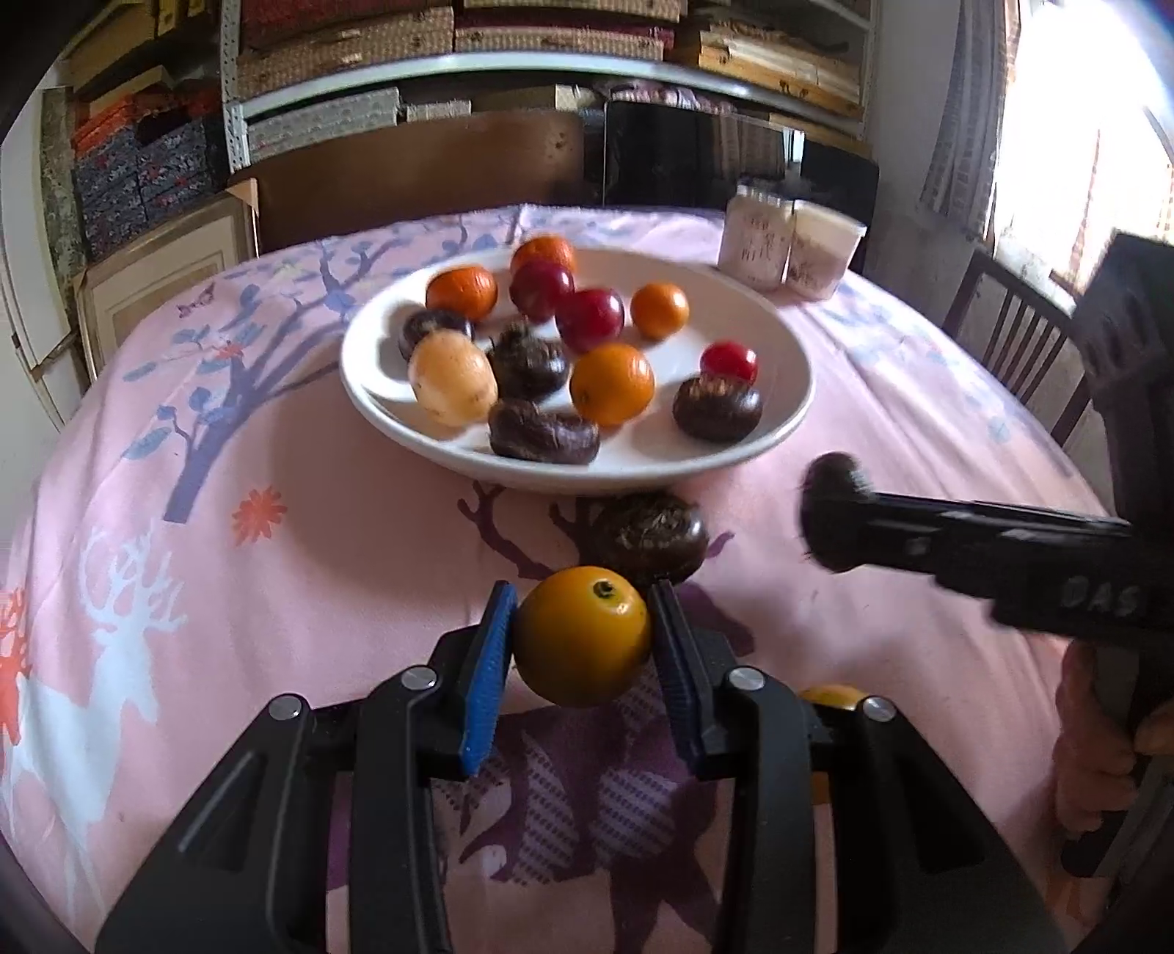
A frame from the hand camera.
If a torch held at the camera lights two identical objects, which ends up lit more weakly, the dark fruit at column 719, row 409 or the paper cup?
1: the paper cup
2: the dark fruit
1

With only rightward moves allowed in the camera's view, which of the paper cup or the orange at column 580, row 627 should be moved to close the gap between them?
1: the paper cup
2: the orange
2

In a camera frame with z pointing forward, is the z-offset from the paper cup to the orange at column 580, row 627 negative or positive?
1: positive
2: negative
2

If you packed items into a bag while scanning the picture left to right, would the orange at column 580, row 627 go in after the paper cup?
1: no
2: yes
1

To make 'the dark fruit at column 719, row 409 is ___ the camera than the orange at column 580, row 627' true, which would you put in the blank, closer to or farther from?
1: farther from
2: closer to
1

